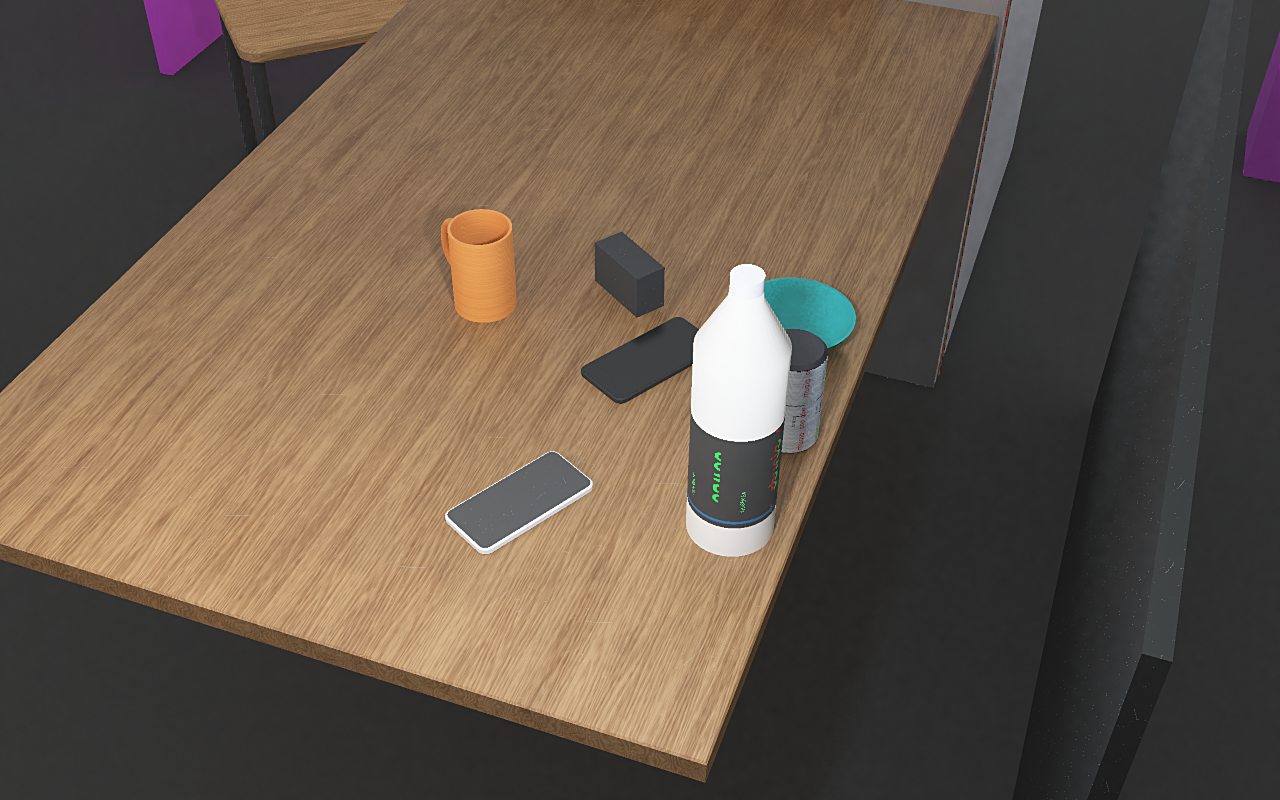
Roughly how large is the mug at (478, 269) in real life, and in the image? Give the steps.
True size ~ 12.9 cm
Opposite edges: (475, 210), (482, 322)
Size in the image = sqrt((482 - 475)**2 + (322 - 210)**2) = 112 px
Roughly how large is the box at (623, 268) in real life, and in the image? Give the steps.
True size ~ 10.8 cm
Opposite edges: (595, 242), (663, 304)
Size in the image = sqrt((663 - 595)**2 + (304 - 242)**2) = 92 px
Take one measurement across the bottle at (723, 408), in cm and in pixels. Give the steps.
True size ~ 8.4 cm
Opposite edges: (691, 405), (784, 414)
Size in the image = sqrt((784 - 691)**2 + (414 - 405)**2) = 93 px
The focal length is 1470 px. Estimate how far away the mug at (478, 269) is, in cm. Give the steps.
Depth = focal length * true size / size in the image = 1470 * 12.9 / 112 = 169.3 cm
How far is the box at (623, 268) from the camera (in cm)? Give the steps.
Depth = focal length * true size / size in the image = 1470 * 10.8 / 92 = 172.6 cm
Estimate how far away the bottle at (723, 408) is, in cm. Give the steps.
Depth = focal length * true size / size in the image = 1470 * 8.4 / 93 = 132.8 cm
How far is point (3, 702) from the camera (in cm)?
223.7
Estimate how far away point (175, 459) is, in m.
1.535
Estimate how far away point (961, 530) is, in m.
2.521
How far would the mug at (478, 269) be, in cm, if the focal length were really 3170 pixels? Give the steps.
Depth = focal length * true size / size in the image = 3170 * 12.9 / 112 = 365.1 cm
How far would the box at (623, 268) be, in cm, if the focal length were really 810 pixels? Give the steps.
Depth = focal length * true size / size in the image = 810 * 10.8 / 92 = 95.1 cm
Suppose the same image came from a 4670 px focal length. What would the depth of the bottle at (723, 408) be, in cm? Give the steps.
Depth = focal length * true size / size in the image = 4670 * 8.4 / 93 = 421.8 cm
